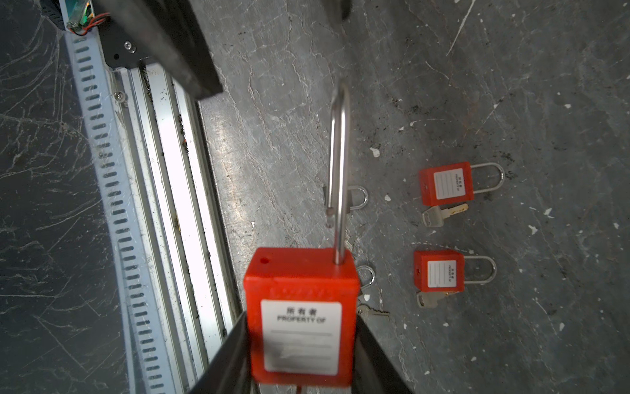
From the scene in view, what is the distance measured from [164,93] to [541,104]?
1.418ft

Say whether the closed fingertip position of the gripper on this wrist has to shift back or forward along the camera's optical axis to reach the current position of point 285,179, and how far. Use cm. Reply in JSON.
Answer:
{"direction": "forward", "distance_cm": 16.8}

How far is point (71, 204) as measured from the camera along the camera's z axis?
0.270 meters

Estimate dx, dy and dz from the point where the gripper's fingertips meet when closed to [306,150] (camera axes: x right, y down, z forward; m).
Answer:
(0.008, -0.101, 0.165)

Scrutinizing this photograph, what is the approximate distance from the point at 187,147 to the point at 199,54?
0.219m

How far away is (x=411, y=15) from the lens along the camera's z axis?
0.250 m

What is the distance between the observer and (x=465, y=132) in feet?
0.828

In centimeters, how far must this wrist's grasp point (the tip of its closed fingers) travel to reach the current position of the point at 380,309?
20.9

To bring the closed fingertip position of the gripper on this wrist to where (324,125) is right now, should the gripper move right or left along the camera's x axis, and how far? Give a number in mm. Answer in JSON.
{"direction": "right", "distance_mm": 28}

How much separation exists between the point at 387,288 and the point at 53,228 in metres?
0.412

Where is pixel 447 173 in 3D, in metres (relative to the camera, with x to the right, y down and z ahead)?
(0.156, -0.023, 0.235)

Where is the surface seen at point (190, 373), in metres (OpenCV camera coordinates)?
(-0.136, 0.204, 0.273)

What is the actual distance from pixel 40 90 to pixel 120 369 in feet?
1.098

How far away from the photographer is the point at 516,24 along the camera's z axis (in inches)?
9.68

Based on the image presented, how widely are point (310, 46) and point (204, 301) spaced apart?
31.0cm

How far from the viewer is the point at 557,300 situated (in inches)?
10.07

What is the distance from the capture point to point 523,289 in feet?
0.842

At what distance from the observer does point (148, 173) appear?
265mm

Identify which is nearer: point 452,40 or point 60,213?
point 452,40

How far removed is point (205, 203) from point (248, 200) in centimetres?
5.2

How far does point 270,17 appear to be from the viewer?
0.838 ft

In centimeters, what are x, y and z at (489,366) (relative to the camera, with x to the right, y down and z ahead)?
(22.3, 18.8, 26.2)

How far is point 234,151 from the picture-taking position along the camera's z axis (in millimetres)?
263
